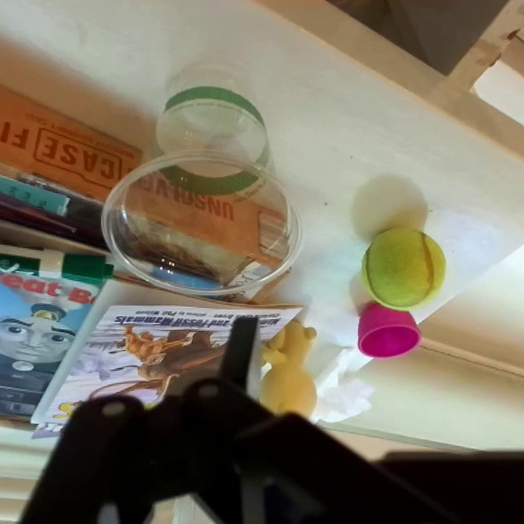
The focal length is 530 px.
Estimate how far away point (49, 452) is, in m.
0.53
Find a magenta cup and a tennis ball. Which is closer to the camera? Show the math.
Magenta cup: at (387, 330), depth ≈ 49.4 cm
Tennis ball: at (404, 259), depth ≈ 38.4 cm
Compare the depths: 38.4 < 49.4
Closer to the camera: tennis ball
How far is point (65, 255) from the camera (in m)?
0.32
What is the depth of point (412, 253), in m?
0.39
